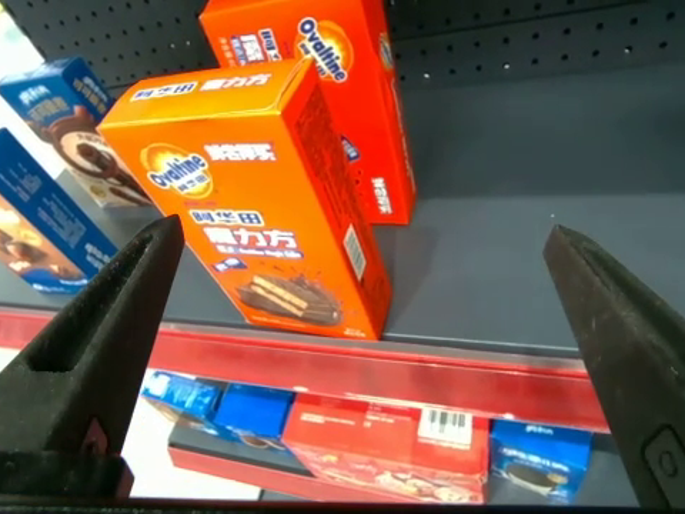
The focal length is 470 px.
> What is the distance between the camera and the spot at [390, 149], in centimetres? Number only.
32.1
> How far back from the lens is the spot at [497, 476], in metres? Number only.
0.615
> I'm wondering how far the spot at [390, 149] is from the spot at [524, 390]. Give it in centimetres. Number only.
17.6
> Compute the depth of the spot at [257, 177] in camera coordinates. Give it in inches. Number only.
8.4
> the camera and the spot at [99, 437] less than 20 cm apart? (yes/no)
Yes.
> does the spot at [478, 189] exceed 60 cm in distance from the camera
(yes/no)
No.
